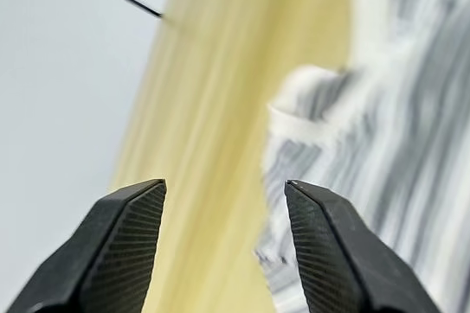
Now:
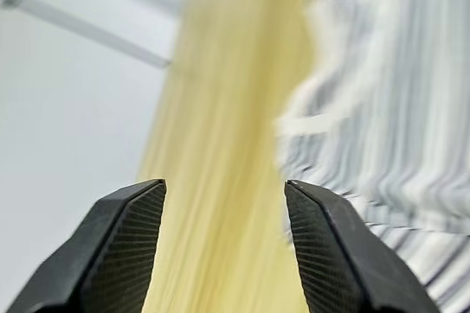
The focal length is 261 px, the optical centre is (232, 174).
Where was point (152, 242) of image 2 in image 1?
on the gripper
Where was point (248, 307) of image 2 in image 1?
out of view
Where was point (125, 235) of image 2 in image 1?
on the gripper
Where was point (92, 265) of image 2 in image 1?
on the gripper
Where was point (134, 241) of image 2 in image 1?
on the gripper
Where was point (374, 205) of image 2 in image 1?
hidden
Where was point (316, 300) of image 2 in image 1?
on the gripper
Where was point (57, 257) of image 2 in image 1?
on the gripper
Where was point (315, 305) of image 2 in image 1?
on the gripper
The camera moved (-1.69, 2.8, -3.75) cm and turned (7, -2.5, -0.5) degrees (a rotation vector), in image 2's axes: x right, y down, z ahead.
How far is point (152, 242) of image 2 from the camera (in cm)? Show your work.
In image 1: it moves with the camera, so can't triangulate
Depth ≈ 8.8 cm
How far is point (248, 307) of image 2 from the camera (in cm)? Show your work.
In image 1: out of view, so can't triangulate
Depth ≈ 24.2 cm
